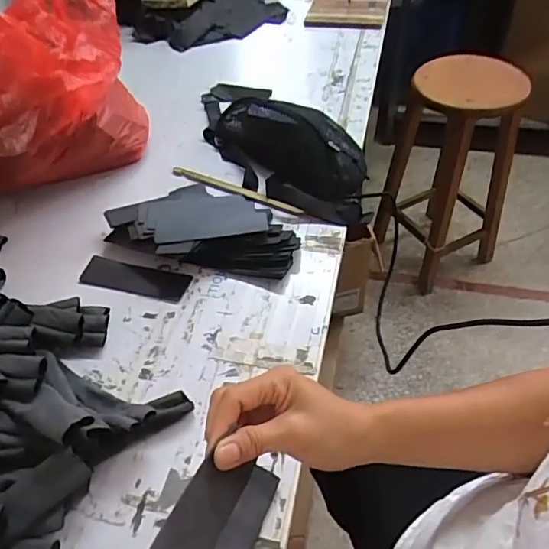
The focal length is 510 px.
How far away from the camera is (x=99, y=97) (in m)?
0.787

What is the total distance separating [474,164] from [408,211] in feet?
1.377

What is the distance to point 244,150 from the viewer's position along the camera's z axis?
0.847m

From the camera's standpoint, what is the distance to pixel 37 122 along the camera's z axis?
68.5 centimetres

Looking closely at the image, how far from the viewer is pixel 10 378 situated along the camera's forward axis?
0.521 meters

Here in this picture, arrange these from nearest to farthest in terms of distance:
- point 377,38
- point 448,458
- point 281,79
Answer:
1. point 448,458
2. point 377,38
3. point 281,79

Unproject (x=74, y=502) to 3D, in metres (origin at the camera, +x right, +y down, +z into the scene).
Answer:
(-0.192, 0.220, 0.487)

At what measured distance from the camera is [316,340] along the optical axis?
1.993 feet

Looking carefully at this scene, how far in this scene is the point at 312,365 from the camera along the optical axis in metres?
0.585

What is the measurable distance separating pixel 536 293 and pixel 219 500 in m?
1.573

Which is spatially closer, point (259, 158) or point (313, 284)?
point (313, 284)

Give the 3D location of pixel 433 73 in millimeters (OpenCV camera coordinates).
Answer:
(421, -535, 1343)

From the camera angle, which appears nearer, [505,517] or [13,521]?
[505,517]

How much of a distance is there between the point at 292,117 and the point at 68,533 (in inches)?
24.92

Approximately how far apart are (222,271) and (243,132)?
304 mm

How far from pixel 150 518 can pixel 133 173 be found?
22.37 inches

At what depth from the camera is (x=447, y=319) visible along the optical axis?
1608 mm

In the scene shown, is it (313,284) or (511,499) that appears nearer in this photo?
(511,499)

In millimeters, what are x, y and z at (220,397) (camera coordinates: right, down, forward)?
(-40, 92, 376)

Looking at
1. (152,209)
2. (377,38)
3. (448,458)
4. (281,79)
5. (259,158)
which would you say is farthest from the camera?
(281,79)

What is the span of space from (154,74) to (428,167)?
1.308m

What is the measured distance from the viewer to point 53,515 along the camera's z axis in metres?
0.456

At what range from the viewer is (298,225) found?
0.749m
